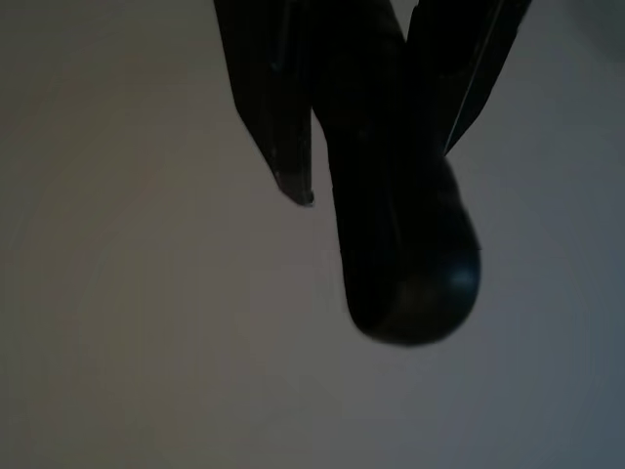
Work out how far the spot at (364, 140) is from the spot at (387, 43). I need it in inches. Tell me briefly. The spot at (364, 140) and the spot at (387, 43) are 0.8 in apart.
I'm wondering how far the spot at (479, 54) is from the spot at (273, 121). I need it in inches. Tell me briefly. Measured in 3D, the distance from the spot at (273, 121) to the spot at (479, 54) is 1.4 in.
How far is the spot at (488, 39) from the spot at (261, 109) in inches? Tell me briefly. The estimated distance from the spot at (261, 109) to the spot at (488, 39) is 1.5 in.
